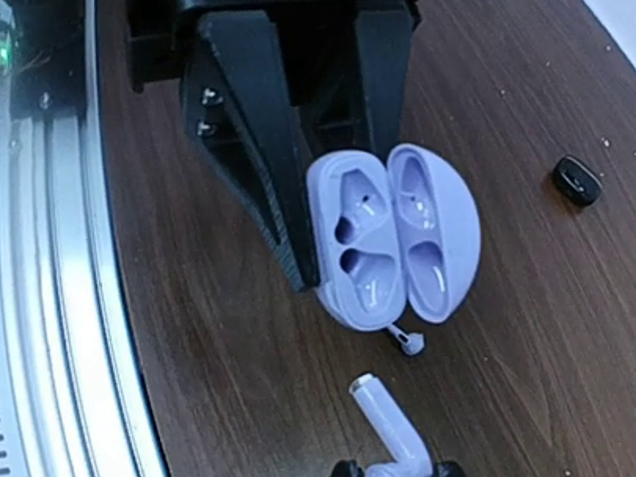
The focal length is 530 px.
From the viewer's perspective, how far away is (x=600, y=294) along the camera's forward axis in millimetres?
446

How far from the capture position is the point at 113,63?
447 mm

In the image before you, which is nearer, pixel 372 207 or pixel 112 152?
pixel 372 207

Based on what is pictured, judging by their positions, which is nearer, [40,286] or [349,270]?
[349,270]

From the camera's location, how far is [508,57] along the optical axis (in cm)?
58.0

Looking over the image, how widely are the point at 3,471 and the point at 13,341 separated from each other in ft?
0.288

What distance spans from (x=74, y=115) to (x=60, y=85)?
0.109 feet

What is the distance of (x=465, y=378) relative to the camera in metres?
0.382

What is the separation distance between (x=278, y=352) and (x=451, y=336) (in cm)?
13.3

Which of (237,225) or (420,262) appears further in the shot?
(237,225)

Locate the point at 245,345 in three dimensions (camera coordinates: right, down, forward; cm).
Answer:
(-5.0, 7.4, 36.2)

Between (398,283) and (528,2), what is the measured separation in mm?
677

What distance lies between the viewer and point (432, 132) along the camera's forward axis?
1.610 ft

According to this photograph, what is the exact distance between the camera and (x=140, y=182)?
15.81 inches

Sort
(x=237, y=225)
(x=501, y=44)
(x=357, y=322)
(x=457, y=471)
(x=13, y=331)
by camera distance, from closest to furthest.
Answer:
(x=457, y=471)
(x=357, y=322)
(x=13, y=331)
(x=237, y=225)
(x=501, y=44)

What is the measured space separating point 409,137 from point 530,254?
0.155 metres

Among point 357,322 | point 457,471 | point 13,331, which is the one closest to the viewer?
point 457,471

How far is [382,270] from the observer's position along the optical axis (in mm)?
141

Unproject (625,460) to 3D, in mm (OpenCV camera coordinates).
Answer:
(253, 194, 371)

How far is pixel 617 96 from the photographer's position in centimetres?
60.4

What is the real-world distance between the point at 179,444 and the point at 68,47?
1.150ft

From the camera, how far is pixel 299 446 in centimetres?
33.7

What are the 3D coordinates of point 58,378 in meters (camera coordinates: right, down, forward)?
(-0.174, 0.094, 0.320)
